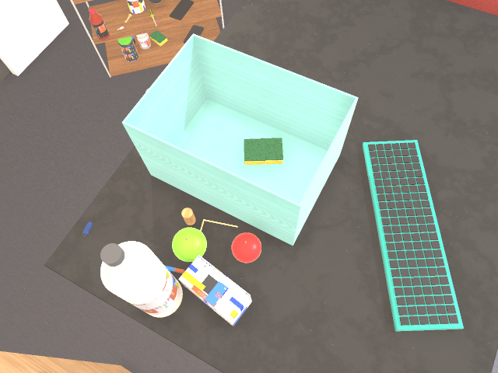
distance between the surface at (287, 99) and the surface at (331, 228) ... 0.302 m
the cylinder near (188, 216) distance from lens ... 0.878 m
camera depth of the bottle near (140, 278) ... 0.618 m
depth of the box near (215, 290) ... 0.782 m
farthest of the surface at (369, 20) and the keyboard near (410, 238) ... the surface at (369, 20)
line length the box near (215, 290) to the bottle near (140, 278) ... 0.202 m
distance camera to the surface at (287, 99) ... 0.899 m
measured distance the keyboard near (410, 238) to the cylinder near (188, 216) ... 0.479 m
